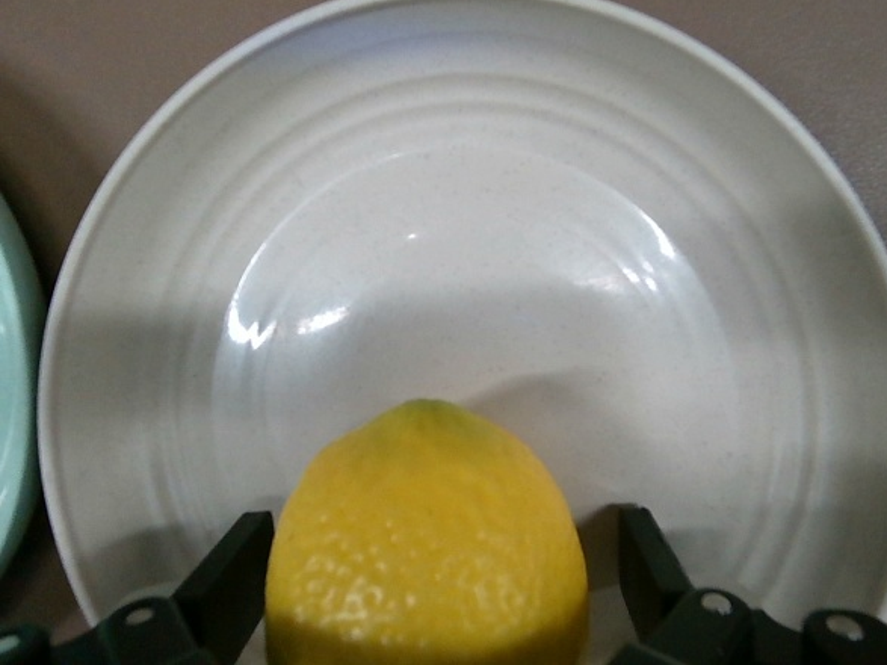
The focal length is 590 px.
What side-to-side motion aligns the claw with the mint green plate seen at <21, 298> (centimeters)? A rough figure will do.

left by 10 centimeters

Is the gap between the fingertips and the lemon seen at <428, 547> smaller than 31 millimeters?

no

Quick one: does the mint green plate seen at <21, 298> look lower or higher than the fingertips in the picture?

higher

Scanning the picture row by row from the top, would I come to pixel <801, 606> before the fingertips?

no

